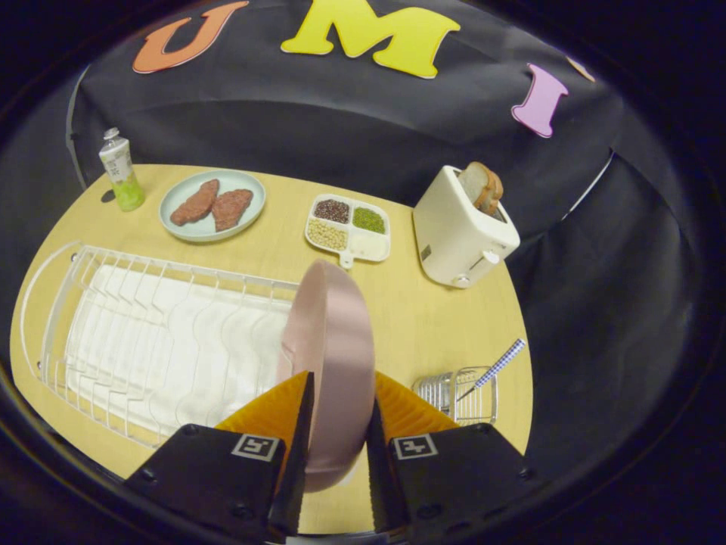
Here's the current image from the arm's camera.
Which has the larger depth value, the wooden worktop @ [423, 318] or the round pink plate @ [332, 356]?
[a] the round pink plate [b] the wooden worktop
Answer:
[b] the wooden worktop
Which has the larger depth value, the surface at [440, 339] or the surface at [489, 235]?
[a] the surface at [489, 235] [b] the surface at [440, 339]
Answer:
[b] the surface at [440, 339]
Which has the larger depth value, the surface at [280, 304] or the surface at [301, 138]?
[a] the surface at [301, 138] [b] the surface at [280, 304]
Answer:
[a] the surface at [301, 138]
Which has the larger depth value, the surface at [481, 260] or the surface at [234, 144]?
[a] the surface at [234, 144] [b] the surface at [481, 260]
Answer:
[a] the surface at [234, 144]
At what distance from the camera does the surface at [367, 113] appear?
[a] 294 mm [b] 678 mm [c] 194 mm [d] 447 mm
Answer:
[d] 447 mm
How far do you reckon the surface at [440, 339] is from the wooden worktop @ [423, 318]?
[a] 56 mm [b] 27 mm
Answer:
[a] 56 mm
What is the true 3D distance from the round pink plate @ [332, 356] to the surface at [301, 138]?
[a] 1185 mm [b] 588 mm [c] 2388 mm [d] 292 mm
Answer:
[b] 588 mm
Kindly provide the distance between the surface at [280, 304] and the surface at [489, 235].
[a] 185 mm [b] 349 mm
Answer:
[b] 349 mm
